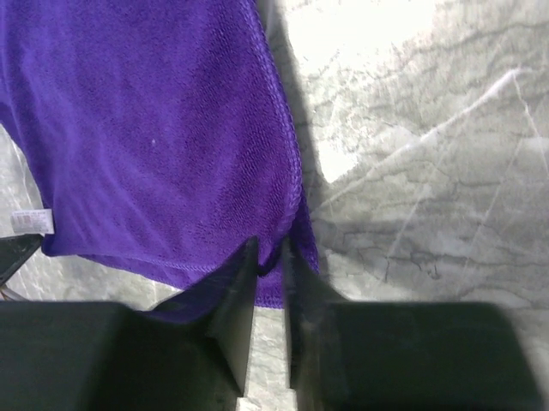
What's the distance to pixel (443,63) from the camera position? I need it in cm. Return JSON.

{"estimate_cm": 10.0}

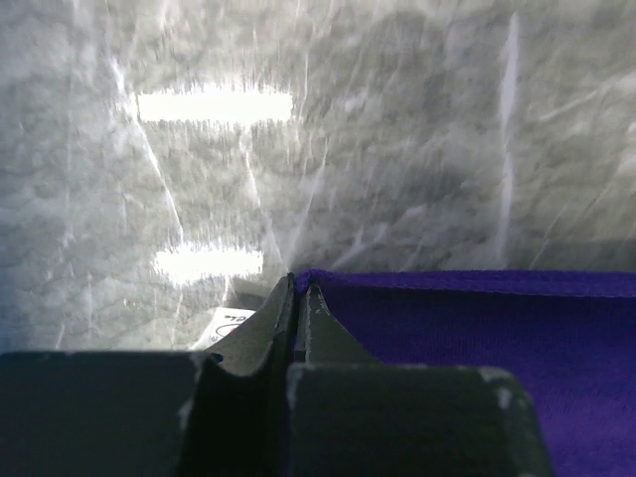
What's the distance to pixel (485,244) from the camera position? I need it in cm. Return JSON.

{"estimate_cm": 14.6}

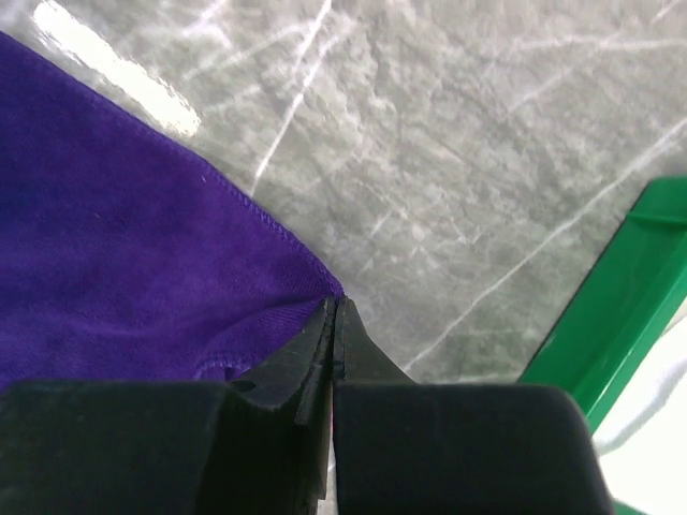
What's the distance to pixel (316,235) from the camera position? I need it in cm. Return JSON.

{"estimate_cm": 20.9}

